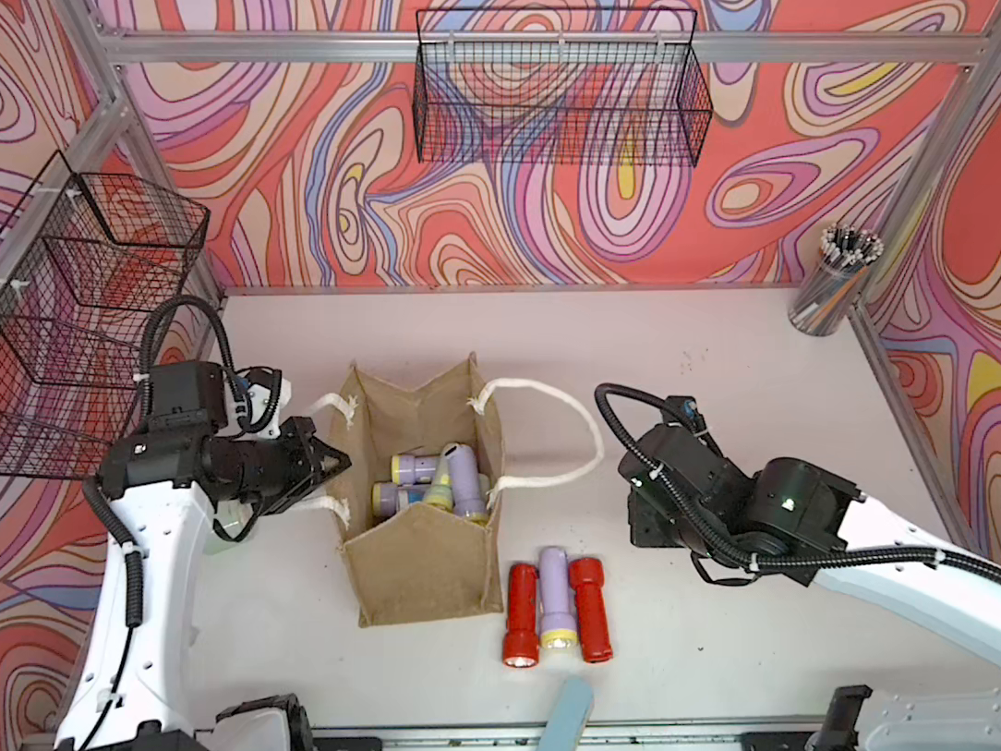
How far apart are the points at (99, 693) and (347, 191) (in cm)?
84.7
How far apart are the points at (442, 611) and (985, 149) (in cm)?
98.1
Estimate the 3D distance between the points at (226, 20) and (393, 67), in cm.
22.2
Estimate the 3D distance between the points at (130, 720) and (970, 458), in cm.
106.1
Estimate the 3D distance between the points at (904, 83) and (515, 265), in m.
0.66
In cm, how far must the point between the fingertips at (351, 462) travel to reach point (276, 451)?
11.4
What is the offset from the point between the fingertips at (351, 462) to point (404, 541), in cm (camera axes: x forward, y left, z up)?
-5.9, -6.8, -7.3
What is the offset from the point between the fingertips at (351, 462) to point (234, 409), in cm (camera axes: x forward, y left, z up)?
-7.1, 10.4, 6.5
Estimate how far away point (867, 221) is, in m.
1.16
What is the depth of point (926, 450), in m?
1.07
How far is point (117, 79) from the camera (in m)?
0.92
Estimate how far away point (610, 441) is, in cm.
54.5
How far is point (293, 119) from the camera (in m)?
1.01
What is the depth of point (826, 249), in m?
1.05
